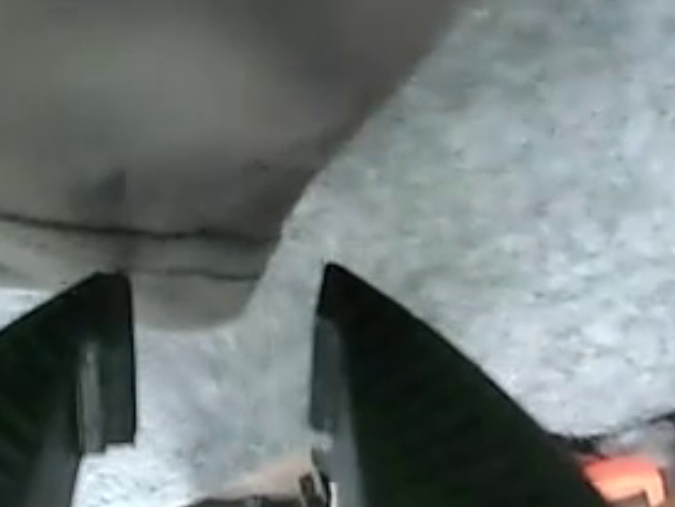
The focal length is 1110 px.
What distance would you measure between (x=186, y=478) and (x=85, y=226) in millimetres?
85

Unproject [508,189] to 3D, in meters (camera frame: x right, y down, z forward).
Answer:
(0.025, -0.010, 0.167)

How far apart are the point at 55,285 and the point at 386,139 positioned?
0.049 m

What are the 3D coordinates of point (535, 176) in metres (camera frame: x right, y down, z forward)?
(0.028, -0.011, 0.166)

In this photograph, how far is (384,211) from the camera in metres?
0.165

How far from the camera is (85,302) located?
0.125 meters

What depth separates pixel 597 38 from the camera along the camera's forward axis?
0.143 meters

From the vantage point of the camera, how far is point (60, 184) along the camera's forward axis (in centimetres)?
13.6

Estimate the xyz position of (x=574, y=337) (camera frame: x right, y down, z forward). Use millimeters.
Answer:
(42, 15, 210)

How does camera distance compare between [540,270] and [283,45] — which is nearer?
[283,45]

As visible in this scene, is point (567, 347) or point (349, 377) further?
point (567, 347)

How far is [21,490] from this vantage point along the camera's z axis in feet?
0.317

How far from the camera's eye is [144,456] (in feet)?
0.677

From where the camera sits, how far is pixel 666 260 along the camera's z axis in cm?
19.2

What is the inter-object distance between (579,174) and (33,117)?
0.268 feet

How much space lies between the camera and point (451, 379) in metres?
0.116

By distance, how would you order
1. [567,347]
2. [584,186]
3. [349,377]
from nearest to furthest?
[349,377], [584,186], [567,347]

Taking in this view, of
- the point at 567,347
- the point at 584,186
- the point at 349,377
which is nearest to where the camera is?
the point at 349,377

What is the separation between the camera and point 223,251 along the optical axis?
0.148 m

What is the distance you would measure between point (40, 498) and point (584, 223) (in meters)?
0.105

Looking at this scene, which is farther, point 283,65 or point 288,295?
point 288,295

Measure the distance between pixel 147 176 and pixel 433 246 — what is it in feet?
0.180

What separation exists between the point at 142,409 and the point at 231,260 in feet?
0.186
